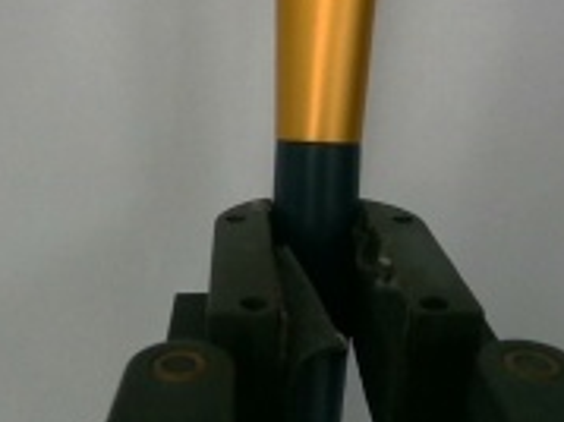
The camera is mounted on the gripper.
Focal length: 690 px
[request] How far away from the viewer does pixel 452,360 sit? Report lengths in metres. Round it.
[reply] 0.08 m.
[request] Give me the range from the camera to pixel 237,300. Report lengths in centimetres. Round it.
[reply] 7 cm.
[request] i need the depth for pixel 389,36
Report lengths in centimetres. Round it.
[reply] 14 cm.
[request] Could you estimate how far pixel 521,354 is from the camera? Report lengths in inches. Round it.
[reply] 3 in.
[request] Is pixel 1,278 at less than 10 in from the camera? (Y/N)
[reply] Y.
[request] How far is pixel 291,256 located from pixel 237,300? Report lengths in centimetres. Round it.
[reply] 2 cm.
